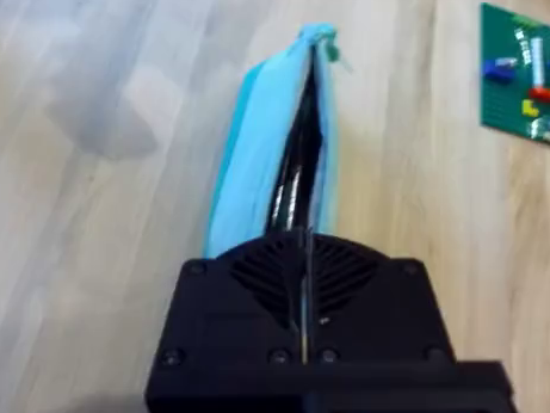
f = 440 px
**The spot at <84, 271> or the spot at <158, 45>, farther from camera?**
spot at <158, 45>

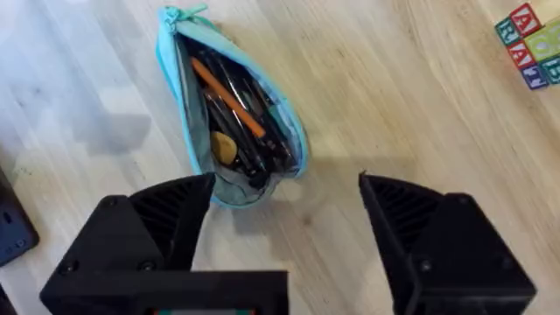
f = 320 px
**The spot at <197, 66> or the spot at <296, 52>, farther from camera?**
spot at <296, 52>

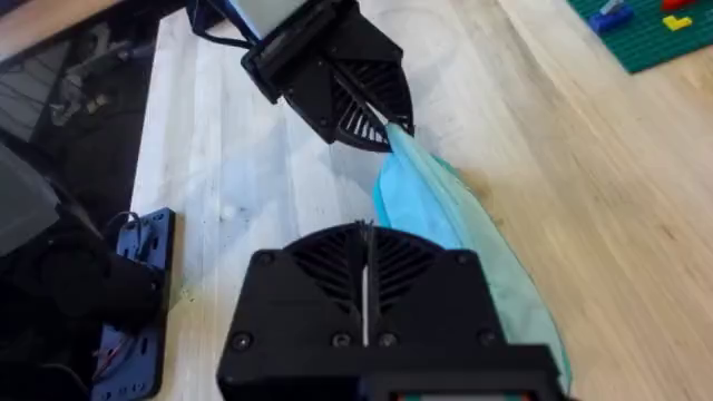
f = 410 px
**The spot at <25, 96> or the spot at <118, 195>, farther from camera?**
spot at <25, 96>

